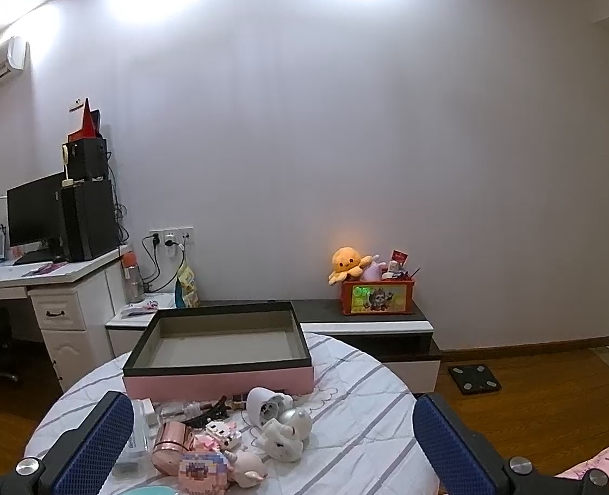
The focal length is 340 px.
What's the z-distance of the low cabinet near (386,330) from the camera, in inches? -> 51.8 in.
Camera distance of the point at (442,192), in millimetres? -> 1593 mm.
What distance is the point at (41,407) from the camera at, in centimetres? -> 120.5 cm.
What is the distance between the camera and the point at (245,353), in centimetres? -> 56.2 cm.
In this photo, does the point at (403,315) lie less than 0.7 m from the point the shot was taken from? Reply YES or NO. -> NO.
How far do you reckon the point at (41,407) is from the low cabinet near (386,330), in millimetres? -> 1788 mm.
